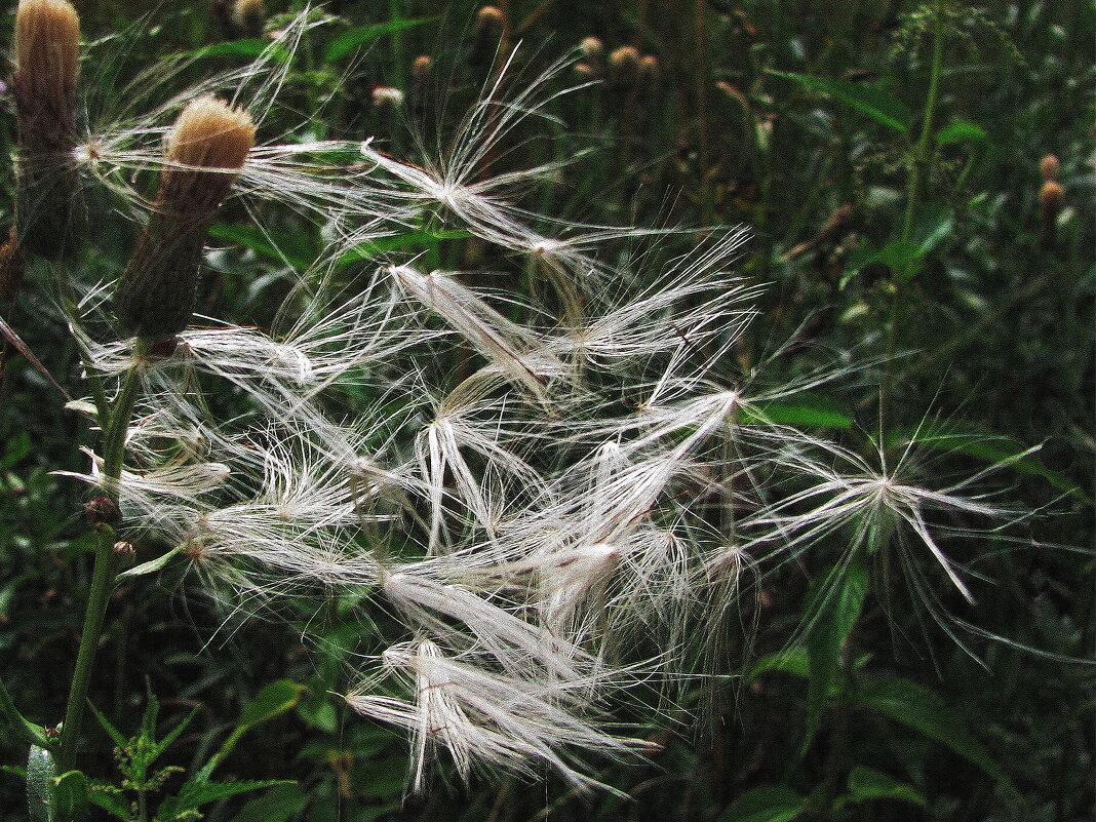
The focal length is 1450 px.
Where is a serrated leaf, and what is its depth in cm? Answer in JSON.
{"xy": [830, 635], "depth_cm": 15.6}
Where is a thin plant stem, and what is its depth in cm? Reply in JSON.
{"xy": [103, 560], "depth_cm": 12.7}
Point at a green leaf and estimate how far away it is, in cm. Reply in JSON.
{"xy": [992, 454], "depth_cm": 15.4}
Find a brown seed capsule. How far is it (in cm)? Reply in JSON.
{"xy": [182, 217], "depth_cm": 12.6}
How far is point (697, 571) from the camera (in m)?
0.138
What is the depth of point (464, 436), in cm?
14.7
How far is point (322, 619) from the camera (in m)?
0.152
